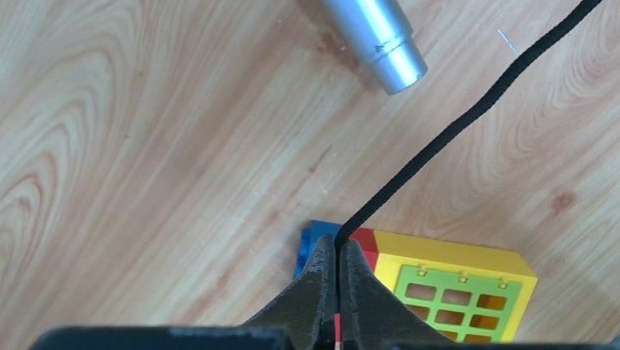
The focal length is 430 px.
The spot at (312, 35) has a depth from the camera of 23 centimeters.
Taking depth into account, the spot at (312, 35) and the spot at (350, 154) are 7 centimeters apart.
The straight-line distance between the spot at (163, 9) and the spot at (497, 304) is 25 centimeters.
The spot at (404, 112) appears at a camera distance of 24 centimeters.
